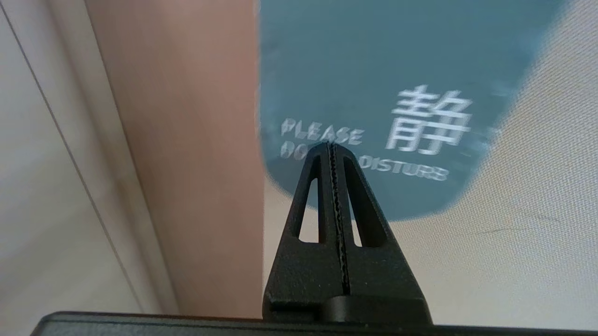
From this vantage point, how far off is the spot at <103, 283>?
About 52.0 centimetres
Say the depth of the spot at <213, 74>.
About 36.4 centimetres
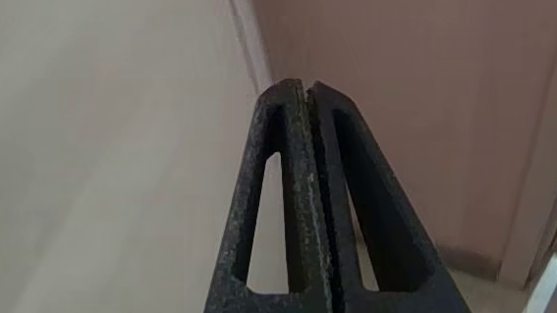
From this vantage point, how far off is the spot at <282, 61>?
About 70.0 centimetres
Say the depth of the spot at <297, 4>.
About 61.8 centimetres
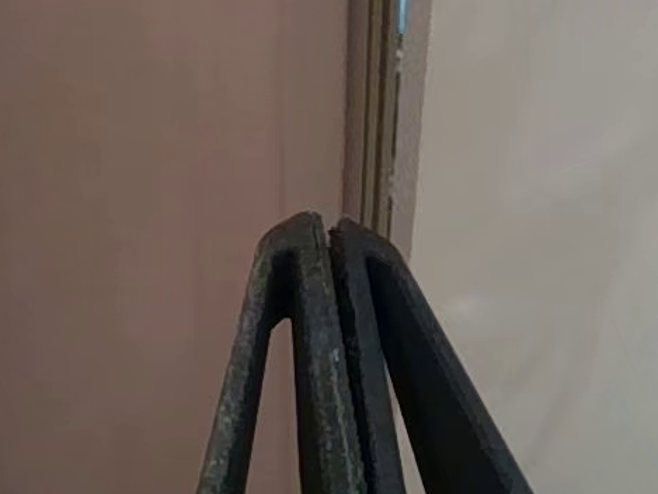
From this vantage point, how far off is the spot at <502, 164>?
About 44.0 centimetres
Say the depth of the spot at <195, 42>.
About 51.9 centimetres
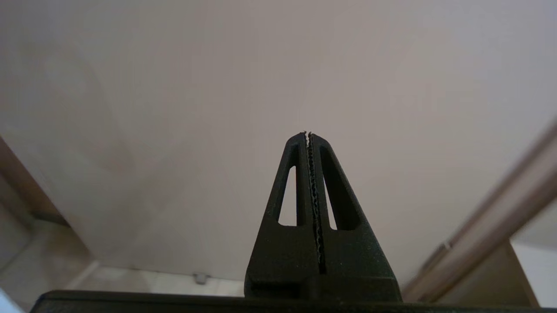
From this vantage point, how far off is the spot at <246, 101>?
About 42.9 centimetres
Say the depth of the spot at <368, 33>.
About 34.1 centimetres
